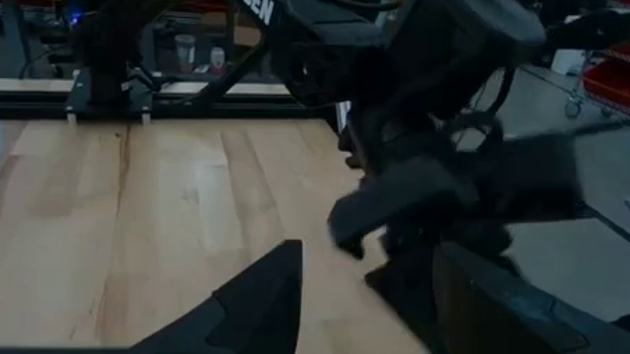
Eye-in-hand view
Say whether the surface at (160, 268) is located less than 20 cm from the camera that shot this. no
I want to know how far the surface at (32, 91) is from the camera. approx. 79.4 cm
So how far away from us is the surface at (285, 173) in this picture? approx. 67.0 cm
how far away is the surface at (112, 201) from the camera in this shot approx. 55.8 cm
